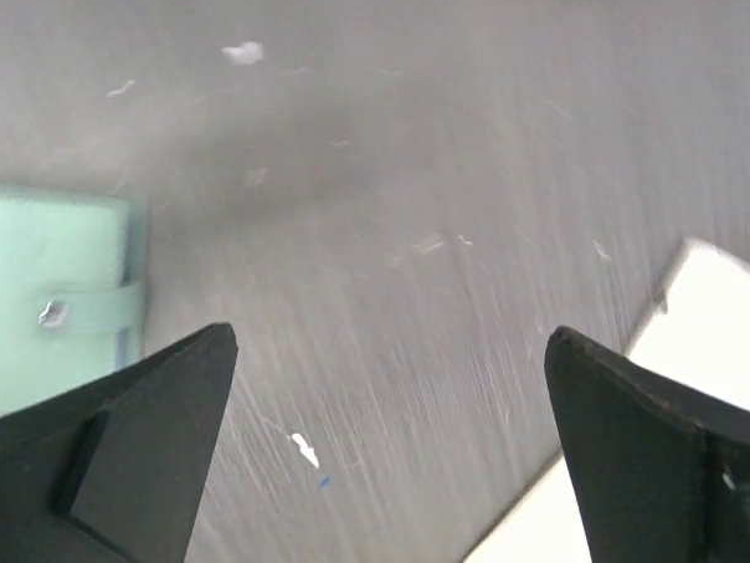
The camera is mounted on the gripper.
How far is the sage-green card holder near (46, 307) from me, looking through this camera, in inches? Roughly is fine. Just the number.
11
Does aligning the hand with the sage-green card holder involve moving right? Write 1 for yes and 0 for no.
0
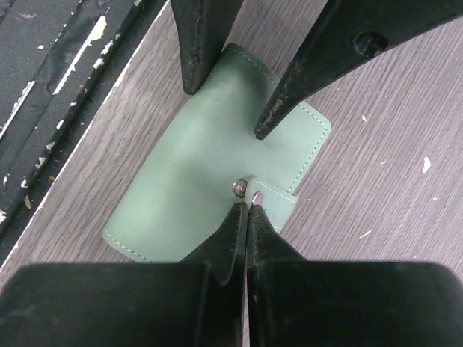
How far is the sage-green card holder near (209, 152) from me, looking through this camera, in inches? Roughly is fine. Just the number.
6
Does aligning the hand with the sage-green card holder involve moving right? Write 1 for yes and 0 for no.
0
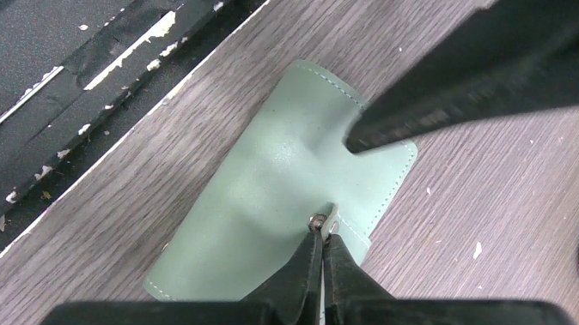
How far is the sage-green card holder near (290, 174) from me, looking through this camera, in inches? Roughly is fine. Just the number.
6
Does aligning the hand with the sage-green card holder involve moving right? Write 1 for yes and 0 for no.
0
